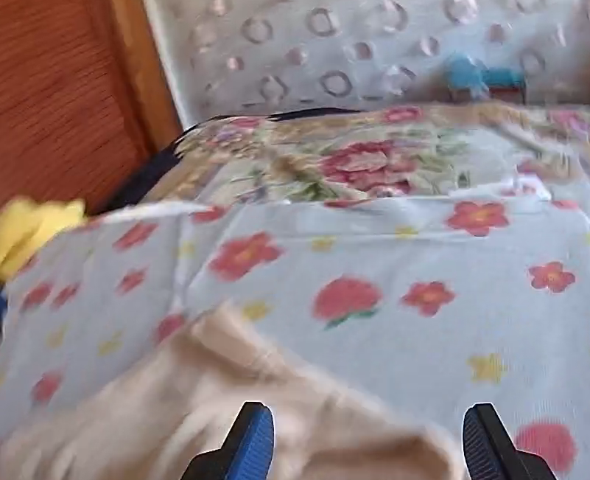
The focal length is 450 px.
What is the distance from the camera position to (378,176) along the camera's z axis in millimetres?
1089

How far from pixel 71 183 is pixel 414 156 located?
954mm

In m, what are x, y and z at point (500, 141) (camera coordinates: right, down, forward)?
(0.534, -0.277, 1.113)

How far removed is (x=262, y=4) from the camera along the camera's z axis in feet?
6.442

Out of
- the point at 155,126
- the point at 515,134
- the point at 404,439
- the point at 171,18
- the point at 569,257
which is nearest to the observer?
the point at 404,439

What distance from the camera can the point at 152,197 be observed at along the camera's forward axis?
3.969 feet

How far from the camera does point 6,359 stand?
42.7 cm

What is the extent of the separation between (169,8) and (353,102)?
42.66 inches

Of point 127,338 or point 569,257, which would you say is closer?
point 569,257

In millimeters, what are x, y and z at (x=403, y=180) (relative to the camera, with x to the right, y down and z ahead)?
(250, -143, 1048)

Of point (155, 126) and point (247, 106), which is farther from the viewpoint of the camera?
point (247, 106)

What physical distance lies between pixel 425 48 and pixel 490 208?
1706 millimetres

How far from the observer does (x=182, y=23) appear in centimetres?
212.0

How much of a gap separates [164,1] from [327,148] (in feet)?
4.817

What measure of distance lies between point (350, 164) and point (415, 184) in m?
0.218

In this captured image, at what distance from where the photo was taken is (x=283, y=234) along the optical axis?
45.9 centimetres

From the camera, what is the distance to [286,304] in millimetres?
371

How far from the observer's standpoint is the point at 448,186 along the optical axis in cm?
97.9

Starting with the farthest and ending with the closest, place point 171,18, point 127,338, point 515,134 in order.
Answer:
point 171,18
point 515,134
point 127,338

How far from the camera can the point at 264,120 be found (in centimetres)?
159.1

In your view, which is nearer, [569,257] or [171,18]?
[569,257]

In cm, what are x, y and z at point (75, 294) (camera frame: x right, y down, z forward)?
(-25.8, 5.5, 48.8)

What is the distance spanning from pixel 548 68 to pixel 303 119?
1111 mm
